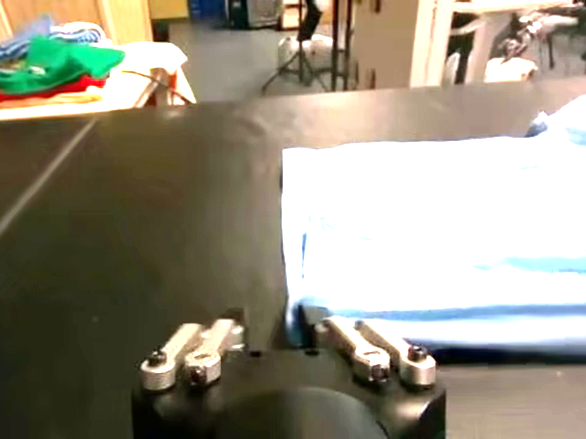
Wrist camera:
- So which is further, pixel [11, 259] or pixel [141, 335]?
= pixel [11, 259]
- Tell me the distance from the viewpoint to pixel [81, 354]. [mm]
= 240
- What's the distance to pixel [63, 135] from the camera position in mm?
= 540
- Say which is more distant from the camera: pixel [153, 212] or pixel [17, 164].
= pixel [17, 164]
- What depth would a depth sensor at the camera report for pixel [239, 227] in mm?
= 353
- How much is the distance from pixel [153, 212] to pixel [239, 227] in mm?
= 91
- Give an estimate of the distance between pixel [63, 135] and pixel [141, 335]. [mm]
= 419
